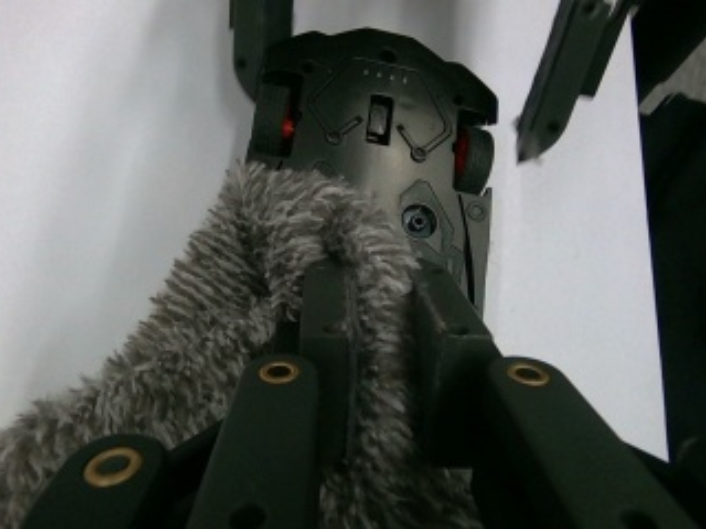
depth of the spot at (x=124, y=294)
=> Roughly 14.3 centimeters.
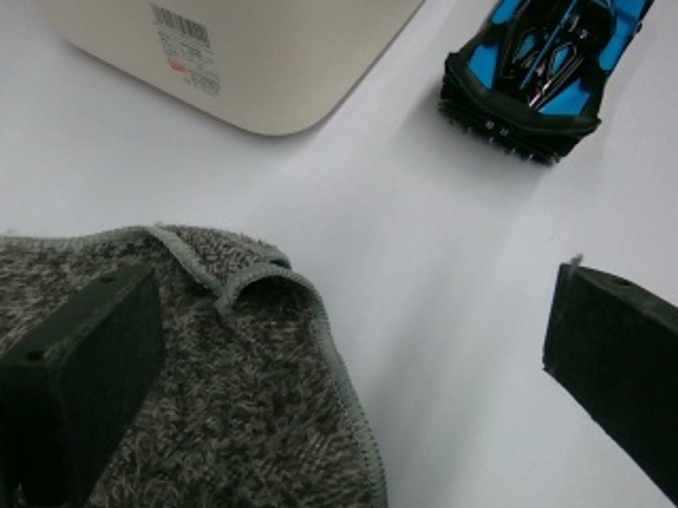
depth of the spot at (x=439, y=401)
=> Roughly 16.9 centimeters.
